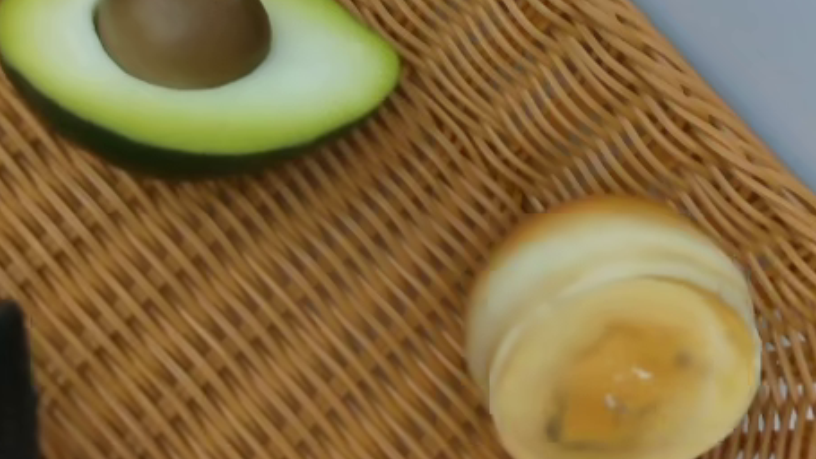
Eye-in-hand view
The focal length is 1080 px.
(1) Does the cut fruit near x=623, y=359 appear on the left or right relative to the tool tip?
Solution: right
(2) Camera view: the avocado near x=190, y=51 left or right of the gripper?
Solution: left
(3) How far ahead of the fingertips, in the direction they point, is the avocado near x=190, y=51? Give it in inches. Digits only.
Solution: 4.6
